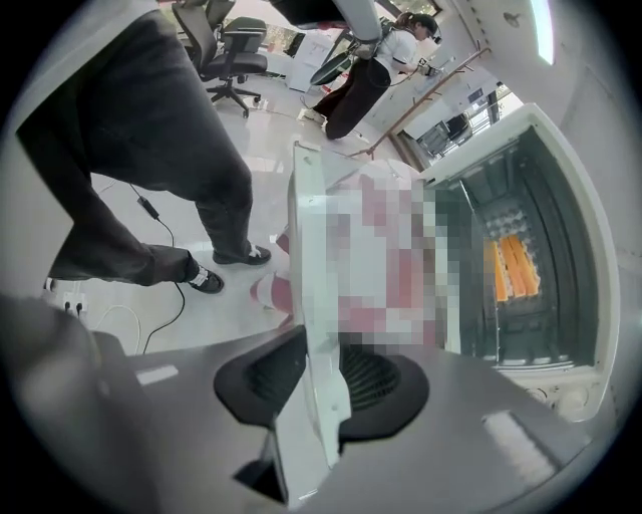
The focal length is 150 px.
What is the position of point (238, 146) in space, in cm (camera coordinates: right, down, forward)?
(-66.1, -79.9, 92.4)

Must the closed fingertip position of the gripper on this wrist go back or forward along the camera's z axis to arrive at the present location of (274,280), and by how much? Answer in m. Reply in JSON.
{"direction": "forward", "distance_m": 0.126}

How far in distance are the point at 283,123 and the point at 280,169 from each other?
0.686 meters

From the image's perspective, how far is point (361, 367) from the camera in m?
0.074

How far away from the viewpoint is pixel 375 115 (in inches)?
82.35

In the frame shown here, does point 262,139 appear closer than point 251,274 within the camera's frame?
No

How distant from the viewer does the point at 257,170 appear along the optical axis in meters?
0.946

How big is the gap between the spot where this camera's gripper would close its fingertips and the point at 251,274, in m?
0.765

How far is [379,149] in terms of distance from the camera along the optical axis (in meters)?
1.992

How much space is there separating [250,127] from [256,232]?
3.347 ft

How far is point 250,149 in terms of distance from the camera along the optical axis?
968 mm

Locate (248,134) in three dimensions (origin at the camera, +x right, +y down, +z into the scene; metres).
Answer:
(-0.642, -0.979, 1.000)

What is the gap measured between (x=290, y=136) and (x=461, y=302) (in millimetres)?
1644

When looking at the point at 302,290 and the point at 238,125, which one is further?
the point at 238,125

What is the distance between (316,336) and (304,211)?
0.101 meters

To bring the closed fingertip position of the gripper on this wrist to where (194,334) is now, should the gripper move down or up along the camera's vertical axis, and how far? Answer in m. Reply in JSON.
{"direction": "down", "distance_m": 0.358}

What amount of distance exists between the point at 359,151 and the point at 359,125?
3.035 ft

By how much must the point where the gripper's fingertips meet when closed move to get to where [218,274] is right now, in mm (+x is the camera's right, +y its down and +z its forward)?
(-546, 71, 576)

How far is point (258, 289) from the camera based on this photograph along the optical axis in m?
0.286

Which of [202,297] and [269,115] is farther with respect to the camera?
[269,115]

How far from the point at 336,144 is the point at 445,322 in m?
1.850

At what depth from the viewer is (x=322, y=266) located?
12.0 centimetres

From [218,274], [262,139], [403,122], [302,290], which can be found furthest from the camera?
[403,122]

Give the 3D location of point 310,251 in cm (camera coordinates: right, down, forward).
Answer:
(-1.1, 0.1, 11.9)

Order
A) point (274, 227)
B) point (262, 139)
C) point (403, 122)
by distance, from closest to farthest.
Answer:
point (274, 227) → point (262, 139) → point (403, 122)

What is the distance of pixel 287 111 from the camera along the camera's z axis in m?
1.320

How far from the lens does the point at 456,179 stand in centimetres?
18.9
